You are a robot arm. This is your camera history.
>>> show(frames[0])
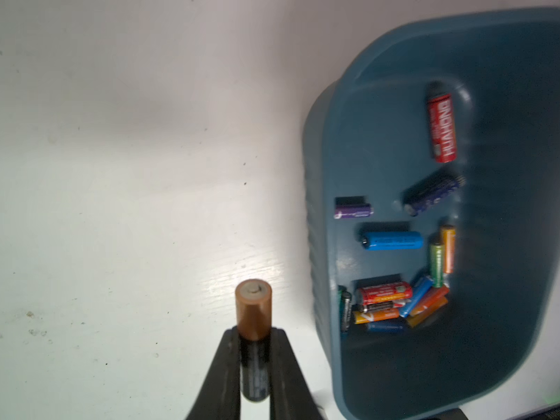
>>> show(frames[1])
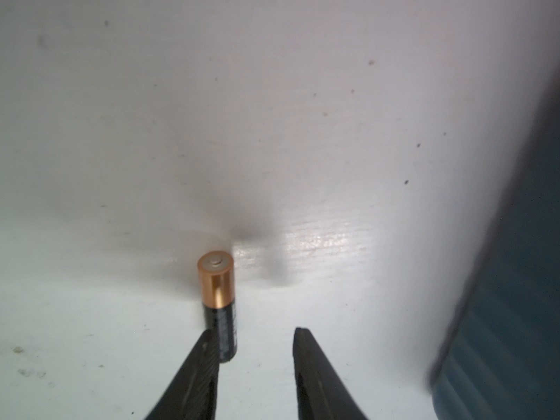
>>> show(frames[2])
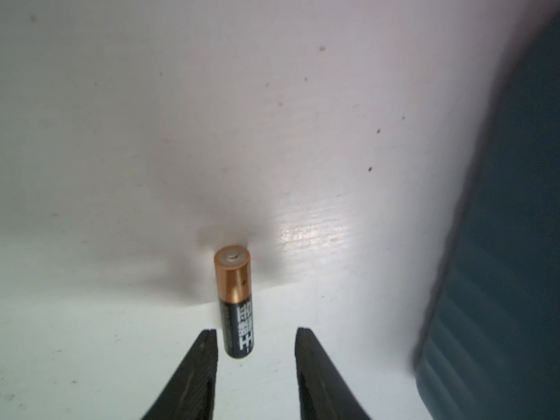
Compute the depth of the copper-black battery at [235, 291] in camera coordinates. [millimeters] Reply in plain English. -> Judging by eye, the copper-black battery at [235, 291] is 87 mm from the camera.
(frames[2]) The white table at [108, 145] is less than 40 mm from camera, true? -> no
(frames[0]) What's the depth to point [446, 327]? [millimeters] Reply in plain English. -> Point [446, 327] sits 241 mm from the camera.
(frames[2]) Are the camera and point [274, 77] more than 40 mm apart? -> yes
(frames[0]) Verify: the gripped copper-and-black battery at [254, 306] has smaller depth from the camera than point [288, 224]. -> yes
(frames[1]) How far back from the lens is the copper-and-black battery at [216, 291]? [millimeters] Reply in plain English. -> The copper-and-black battery at [216, 291] sits 89 mm from the camera.
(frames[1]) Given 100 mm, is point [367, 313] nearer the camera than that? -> no
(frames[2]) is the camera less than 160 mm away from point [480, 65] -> yes
